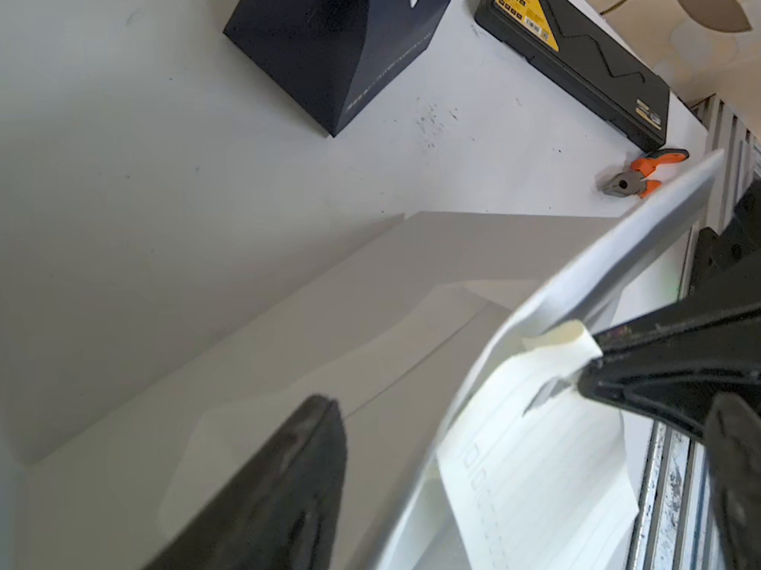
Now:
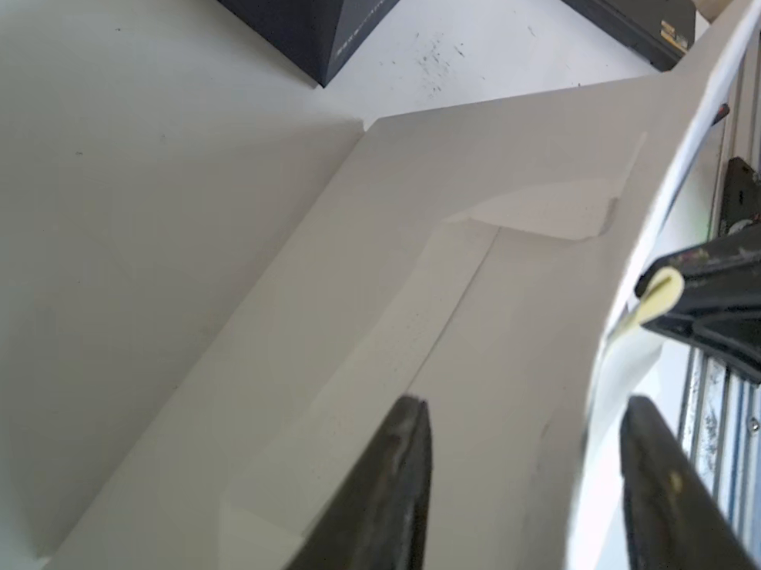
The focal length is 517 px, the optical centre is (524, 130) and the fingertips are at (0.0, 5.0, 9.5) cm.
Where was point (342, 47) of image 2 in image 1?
[352, 103]
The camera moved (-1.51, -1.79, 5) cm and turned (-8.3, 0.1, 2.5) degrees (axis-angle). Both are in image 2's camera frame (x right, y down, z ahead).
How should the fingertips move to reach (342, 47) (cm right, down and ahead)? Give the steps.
Match in image 1: (352, 103)
Lens distortion: small, but non-square pixels can throw off triangulation
Depth by eye ≈ 29.5 cm
Right of the camera ≈ -10.4 cm
Down from the camera ≈ -4.5 cm
Offset = (right, down, depth) - fingertips = (-10.4, -4.5, 29.5) - (0.0, 5.0, 9.5) = (-10.4, -9.5, 20.0) cm
Would closing now pinch that exact spot? no
